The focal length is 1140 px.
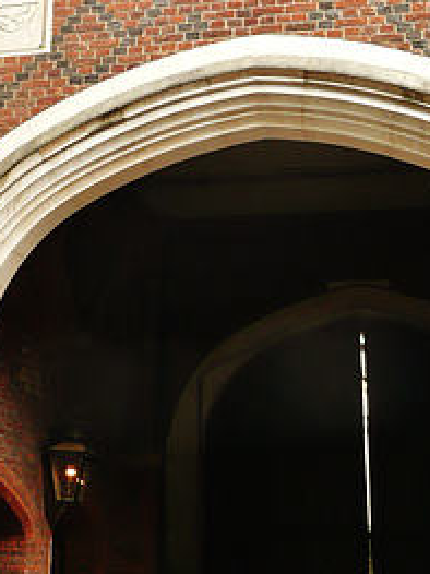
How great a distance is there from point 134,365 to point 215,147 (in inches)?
166

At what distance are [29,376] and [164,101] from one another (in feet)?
10.2

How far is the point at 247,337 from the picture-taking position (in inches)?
484

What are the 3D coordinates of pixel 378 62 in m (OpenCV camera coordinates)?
(1.09, -1.50, 7.54)

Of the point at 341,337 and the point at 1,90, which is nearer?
the point at 1,90

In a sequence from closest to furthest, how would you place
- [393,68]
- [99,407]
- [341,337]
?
1. [393,68]
2. [99,407]
3. [341,337]

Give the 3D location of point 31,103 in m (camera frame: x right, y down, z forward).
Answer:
(-1.32, -1.31, 8.02)

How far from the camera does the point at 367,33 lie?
7664 mm

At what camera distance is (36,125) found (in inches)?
312

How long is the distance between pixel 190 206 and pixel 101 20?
4475 millimetres

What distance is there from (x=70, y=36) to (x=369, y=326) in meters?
6.13

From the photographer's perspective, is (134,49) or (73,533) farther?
(73,533)

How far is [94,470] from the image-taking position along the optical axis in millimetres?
10910

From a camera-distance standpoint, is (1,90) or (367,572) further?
(367,572)

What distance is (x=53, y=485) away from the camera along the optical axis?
10008mm

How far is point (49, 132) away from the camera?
25.7ft

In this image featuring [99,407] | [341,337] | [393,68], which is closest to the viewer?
[393,68]

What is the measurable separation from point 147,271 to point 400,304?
106 inches

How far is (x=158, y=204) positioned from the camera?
40.4ft

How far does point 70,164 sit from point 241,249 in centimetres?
477

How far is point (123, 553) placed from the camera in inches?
442

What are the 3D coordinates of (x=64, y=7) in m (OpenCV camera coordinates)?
(-1.11, -2.05, 8.16)

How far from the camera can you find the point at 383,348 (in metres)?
13.1
